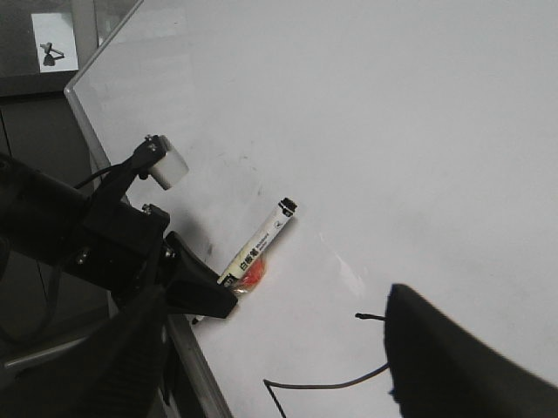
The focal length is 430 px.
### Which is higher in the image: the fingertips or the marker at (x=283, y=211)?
the marker at (x=283, y=211)

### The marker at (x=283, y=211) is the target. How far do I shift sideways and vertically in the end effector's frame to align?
0.2 in to the right, 2.6 in down

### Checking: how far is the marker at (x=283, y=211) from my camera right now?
14.4 in

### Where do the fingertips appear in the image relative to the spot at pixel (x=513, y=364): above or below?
above

